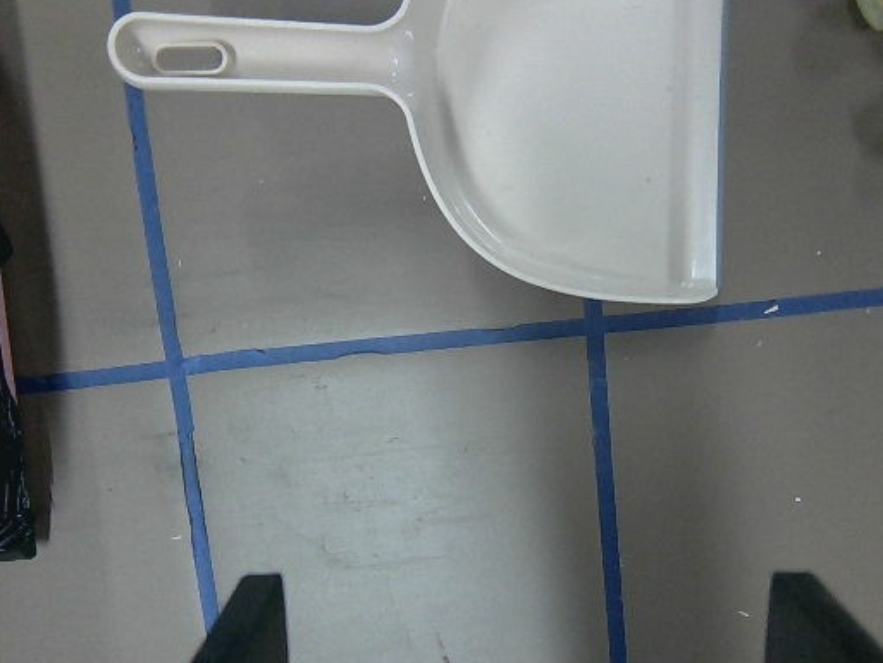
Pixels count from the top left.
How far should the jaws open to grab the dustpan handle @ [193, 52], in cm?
About 3.1 centimeters

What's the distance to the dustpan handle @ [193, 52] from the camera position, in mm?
About 355 millimeters

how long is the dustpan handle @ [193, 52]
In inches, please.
About 5.1 inches

